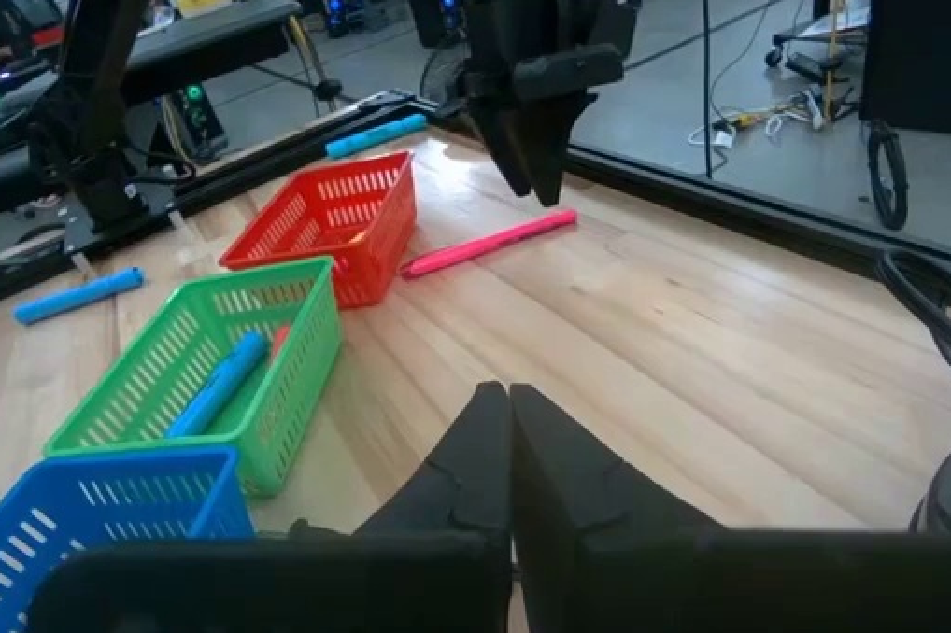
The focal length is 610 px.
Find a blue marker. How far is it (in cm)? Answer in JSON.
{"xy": [124, 282], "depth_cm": 56.0}
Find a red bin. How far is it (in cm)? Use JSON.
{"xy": [339, 213], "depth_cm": 53.5}
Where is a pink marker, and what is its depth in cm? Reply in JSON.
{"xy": [436, 260], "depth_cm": 44.3}
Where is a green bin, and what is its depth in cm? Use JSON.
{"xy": [264, 297], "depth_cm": 40.1}
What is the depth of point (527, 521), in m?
0.082
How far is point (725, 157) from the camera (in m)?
2.298
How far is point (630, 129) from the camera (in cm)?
278.3
